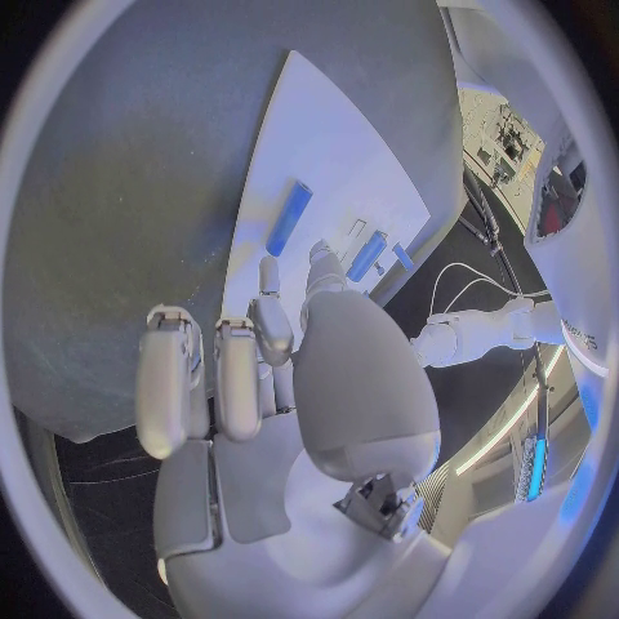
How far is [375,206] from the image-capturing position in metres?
0.183

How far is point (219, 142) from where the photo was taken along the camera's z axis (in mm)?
73

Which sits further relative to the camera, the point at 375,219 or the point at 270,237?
the point at 375,219

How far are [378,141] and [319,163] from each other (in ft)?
0.209

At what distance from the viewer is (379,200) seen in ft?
0.585

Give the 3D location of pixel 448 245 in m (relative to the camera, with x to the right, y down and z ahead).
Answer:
(0.618, -0.216, 0.572)

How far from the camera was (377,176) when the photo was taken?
147 mm

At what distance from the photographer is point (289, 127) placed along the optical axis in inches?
3.28

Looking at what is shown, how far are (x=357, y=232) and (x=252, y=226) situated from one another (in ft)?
0.383

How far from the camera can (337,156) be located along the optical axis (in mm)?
114

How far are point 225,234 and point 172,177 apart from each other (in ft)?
0.173

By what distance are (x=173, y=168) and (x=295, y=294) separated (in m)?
0.183

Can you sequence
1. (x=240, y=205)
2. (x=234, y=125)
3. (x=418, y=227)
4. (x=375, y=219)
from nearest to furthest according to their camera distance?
(x=234, y=125)
(x=240, y=205)
(x=375, y=219)
(x=418, y=227)

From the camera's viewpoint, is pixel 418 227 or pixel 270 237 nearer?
pixel 270 237

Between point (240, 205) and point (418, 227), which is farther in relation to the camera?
point (418, 227)

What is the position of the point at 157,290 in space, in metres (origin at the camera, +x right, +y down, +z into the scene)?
(-0.120, -0.012, 0.113)

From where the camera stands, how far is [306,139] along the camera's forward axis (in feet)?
0.309

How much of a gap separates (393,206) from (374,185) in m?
0.068

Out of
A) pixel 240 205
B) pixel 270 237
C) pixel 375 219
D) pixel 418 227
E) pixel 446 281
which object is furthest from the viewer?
pixel 446 281

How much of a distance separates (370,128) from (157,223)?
0.166 m

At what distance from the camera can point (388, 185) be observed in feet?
0.545

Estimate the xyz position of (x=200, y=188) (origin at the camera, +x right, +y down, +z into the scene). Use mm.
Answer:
(-63, -59, 86)

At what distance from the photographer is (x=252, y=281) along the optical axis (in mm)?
167
